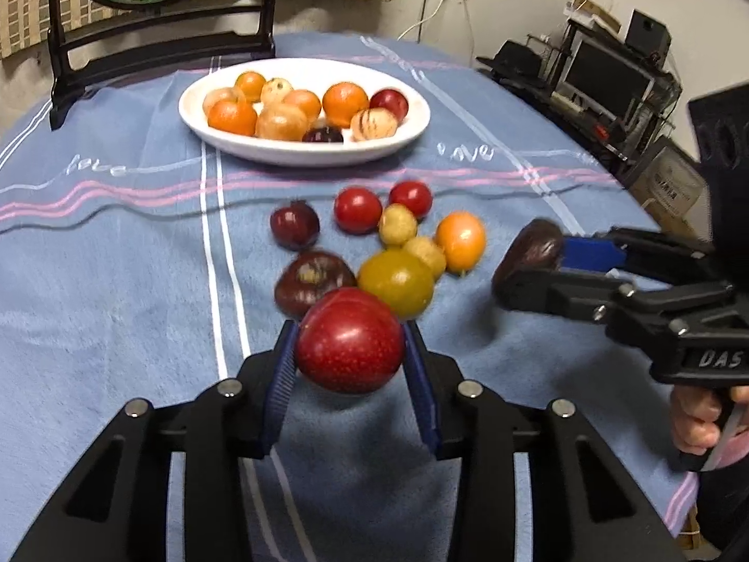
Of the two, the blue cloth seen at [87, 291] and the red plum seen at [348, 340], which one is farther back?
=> Looks like the blue cloth.
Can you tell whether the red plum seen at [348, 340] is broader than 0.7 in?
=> yes
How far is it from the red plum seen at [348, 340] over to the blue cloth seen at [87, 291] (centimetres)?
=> My estimate is 16.6 cm.
